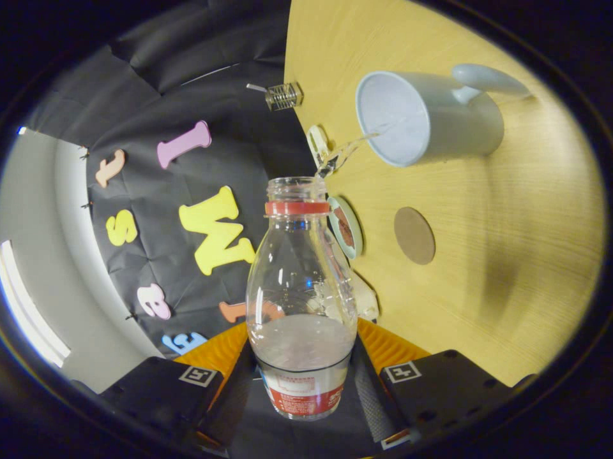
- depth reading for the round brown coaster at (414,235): 33 cm
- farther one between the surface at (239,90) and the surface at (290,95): the surface at (239,90)
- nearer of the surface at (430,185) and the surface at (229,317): the surface at (430,185)
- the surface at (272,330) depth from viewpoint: 9 cm
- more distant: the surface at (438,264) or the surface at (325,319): the surface at (438,264)
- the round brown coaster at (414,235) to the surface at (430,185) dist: 12 cm
